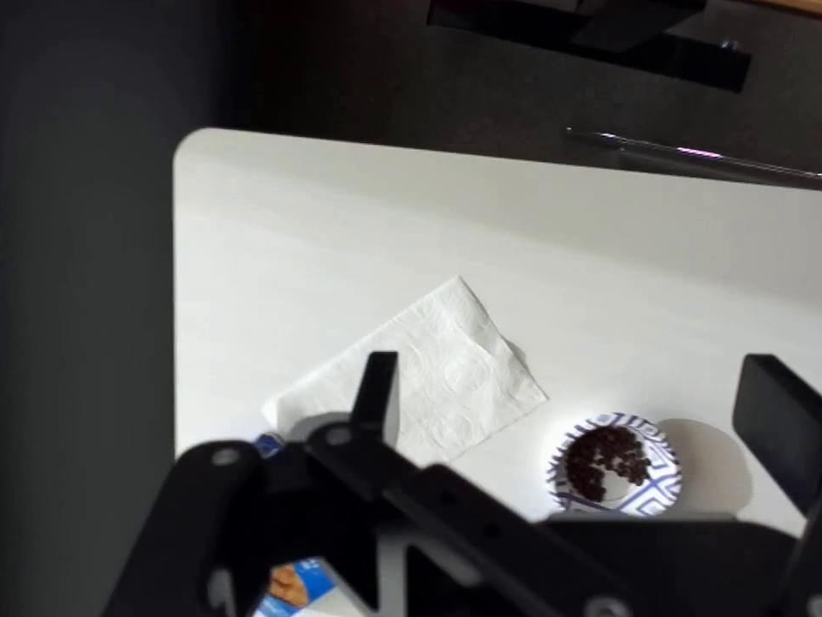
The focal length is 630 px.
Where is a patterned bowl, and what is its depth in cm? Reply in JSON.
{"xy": [634, 500], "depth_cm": 73.9}
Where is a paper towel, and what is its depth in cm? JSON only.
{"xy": [471, 391], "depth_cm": 71.8}
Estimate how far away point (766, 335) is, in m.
0.691
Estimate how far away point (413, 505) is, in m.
0.089
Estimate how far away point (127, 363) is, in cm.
99.9
